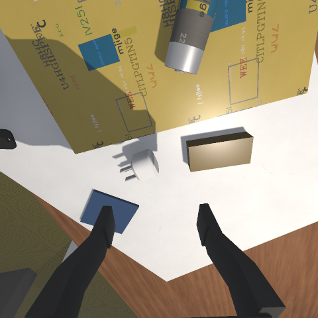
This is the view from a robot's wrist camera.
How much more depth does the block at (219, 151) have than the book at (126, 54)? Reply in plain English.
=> The front-to-back separation from the book at (126, 54) back to the block at (219, 151) is 4.8 cm.
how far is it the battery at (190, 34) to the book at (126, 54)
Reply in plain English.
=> The estimated distance from the book at (126, 54) to the battery at (190, 34) is 5.4 cm.
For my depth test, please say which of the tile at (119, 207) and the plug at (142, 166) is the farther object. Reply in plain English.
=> Of the tile at (119, 207) and the plug at (142, 166), the more distant from the viewpoint is the tile.
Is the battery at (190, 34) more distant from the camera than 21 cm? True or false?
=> false
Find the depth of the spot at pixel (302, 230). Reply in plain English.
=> Along the camera's viewing axis, the spot at pixel (302, 230) is 28.2 cm out.
